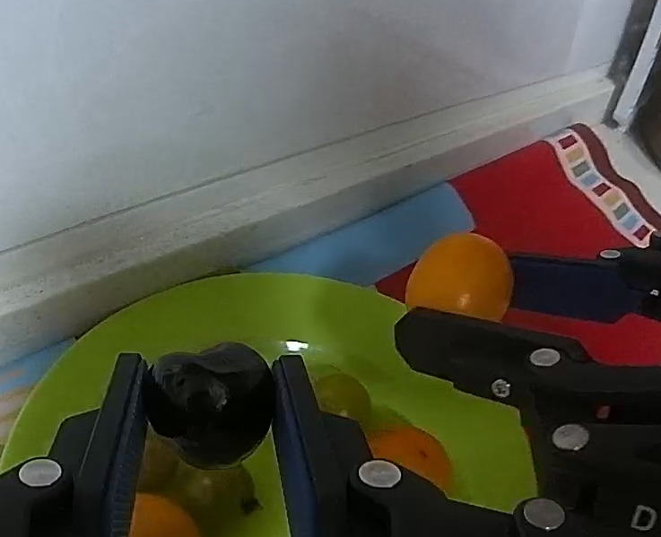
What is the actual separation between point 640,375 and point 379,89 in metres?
0.215

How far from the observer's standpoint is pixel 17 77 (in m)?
0.149

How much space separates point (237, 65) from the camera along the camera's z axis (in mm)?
206

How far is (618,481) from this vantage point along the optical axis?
3.00 inches

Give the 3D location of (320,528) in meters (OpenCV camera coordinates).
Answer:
(0.000, 0.038, 0.074)

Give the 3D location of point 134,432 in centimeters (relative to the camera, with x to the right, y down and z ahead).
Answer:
(-3.5, 3.1, 9.5)

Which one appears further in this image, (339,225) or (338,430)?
(339,225)

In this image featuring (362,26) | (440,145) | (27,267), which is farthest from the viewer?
(440,145)

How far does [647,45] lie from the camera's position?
427mm

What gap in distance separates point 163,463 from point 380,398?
10.1cm

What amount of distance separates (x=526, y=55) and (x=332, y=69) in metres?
0.188

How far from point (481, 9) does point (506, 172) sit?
12.5 centimetres

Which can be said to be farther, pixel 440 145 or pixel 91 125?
pixel 440 145

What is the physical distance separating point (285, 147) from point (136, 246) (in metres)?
0.085

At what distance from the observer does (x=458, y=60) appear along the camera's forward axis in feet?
0.999

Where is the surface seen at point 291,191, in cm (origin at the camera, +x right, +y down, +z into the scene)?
(-1.9, -3.8, 27.0)

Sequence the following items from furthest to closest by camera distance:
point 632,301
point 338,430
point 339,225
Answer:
point 339,225, point 632,301, point 338,430

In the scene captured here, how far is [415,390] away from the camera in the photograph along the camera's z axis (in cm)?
24.3

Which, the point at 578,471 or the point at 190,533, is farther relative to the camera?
the point at 190,533

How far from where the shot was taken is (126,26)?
0.163 metres

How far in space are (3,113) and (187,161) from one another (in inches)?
3.36

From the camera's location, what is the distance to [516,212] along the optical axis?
1.170 ft

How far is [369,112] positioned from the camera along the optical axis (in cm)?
28.2
